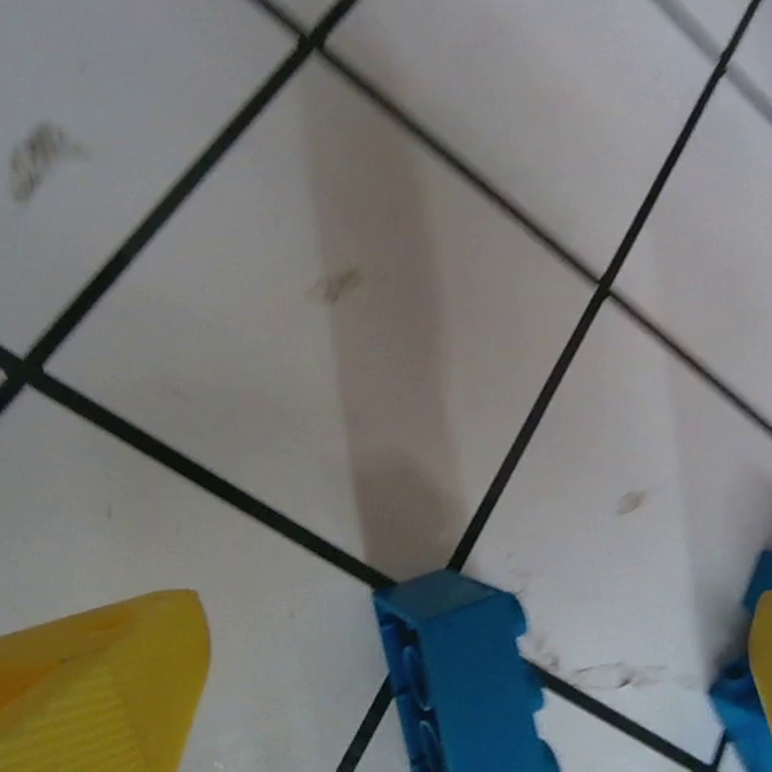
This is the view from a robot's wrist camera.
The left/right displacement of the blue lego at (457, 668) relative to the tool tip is 0.004 m to the left.
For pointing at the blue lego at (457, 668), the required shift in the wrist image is down.
